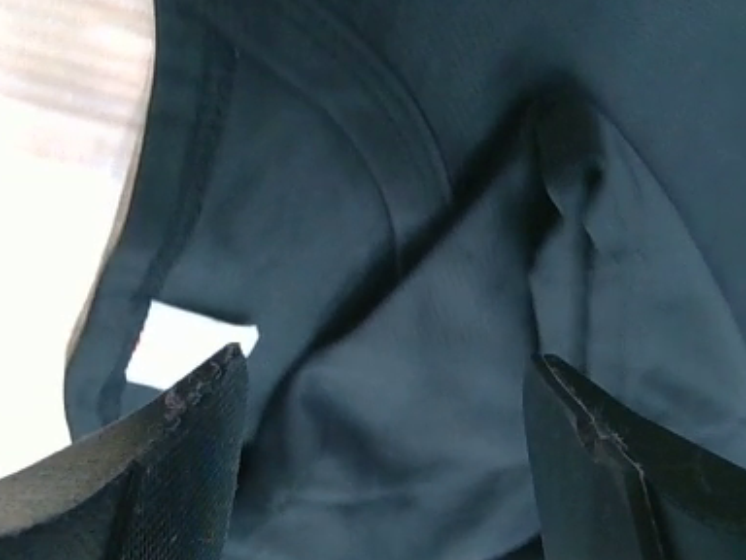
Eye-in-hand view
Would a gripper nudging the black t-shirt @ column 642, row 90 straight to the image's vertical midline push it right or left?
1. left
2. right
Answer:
1.
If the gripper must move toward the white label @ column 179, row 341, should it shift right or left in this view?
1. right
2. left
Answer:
2.
